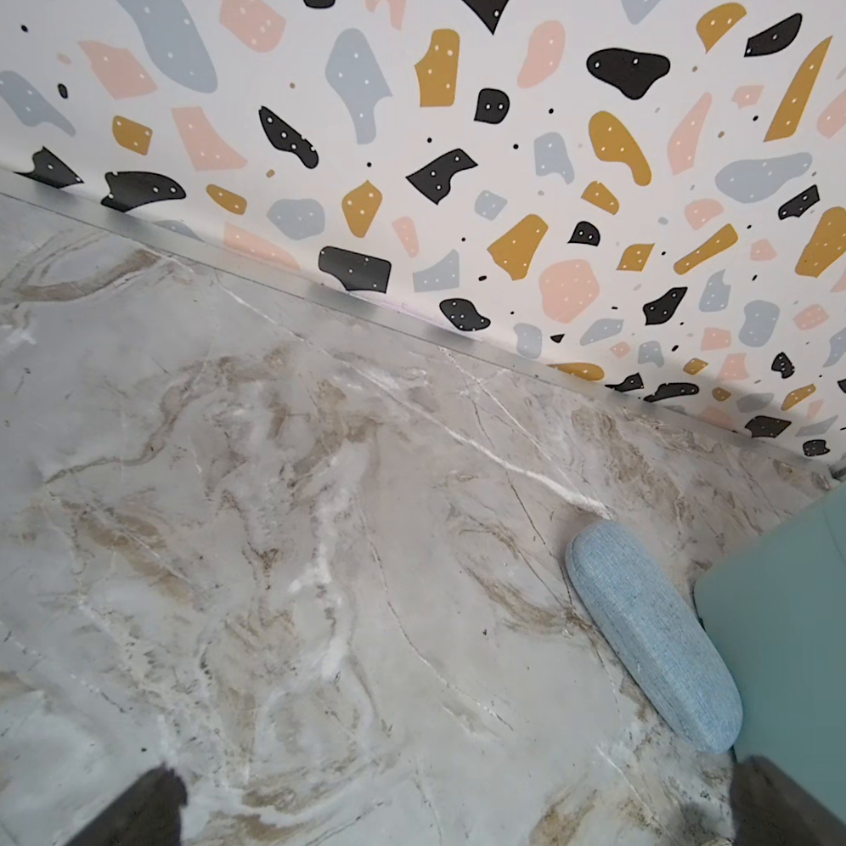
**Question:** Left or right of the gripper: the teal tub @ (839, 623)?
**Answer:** Right.

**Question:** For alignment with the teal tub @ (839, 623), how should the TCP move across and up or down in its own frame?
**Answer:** Right by 0.236 meters, down by 0.148 meters.

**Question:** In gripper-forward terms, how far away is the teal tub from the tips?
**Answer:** Approximately 0.209 meters.

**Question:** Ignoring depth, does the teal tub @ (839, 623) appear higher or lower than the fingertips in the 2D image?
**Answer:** Higher.

